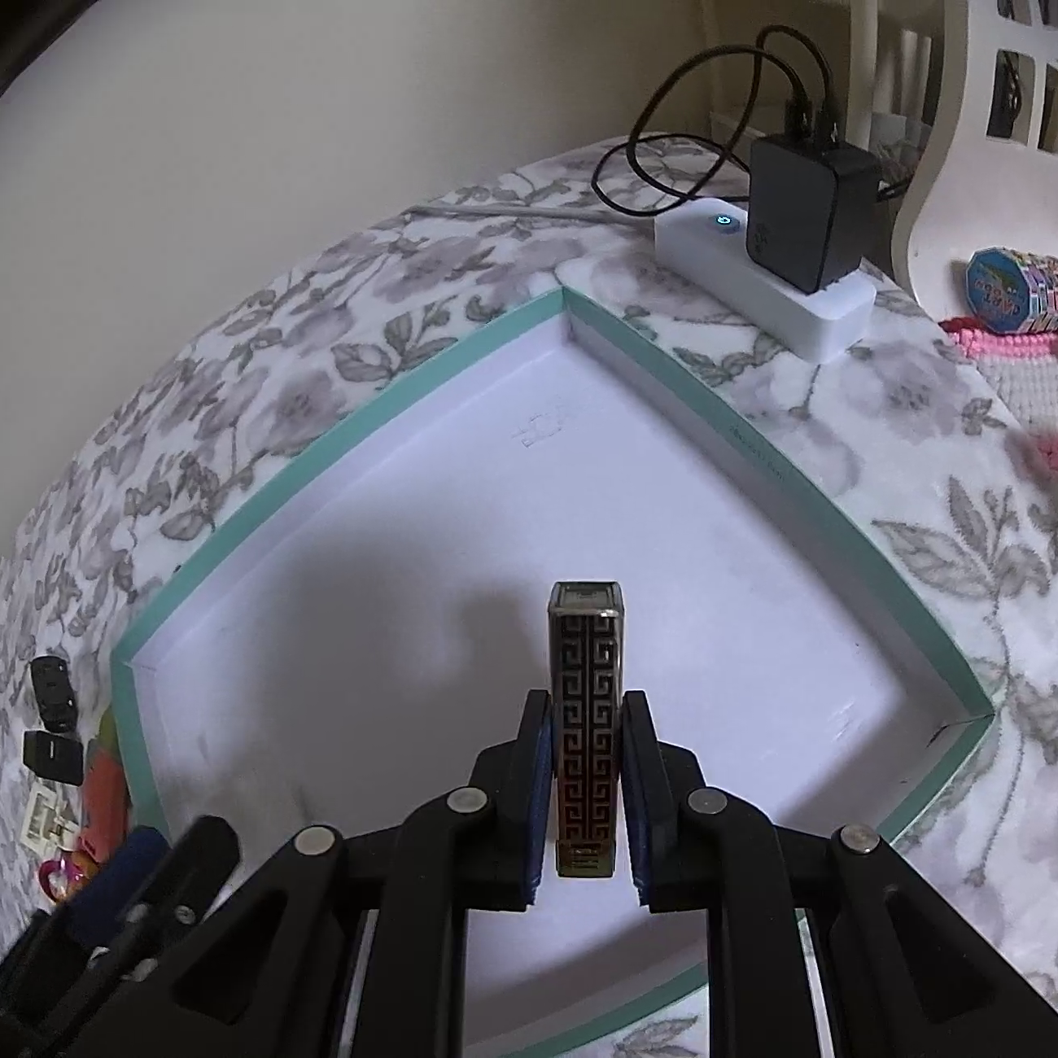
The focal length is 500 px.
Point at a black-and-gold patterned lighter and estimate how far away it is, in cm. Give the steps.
Pixel: (585, 699)
Endpoints: (556, 729), (617, 729)
Apparent size = 617 - 556 = 61 px
Real size ~ 1.4 cm
Distance from the camera = focal length * real size / apparent size = 500 * 1.4 / 61 = 11.5 cm
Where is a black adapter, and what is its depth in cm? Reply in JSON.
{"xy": [803, 221], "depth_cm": 14.3}
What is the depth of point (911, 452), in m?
0.169
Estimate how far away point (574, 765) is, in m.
0.108
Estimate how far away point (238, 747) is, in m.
0.168
